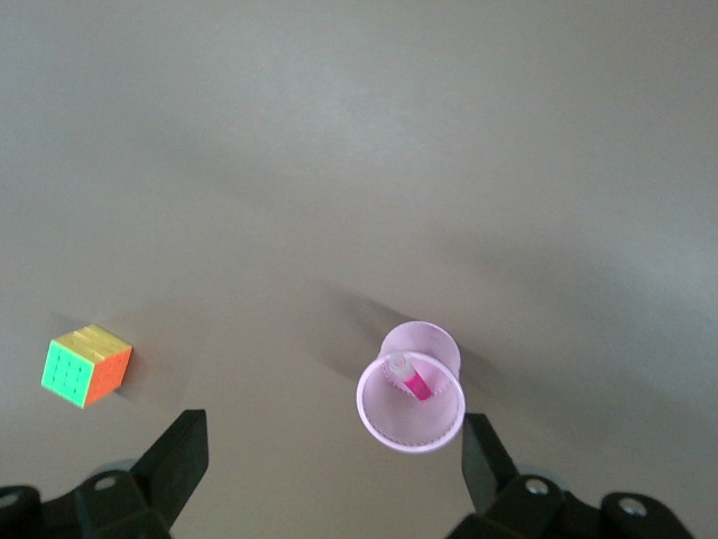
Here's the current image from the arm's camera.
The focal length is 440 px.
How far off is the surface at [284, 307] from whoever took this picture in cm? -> 47.0 cm
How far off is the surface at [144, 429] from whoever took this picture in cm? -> 54.3 cm
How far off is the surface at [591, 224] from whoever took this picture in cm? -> 38.9 cm
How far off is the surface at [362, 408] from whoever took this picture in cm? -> 36.9 cm
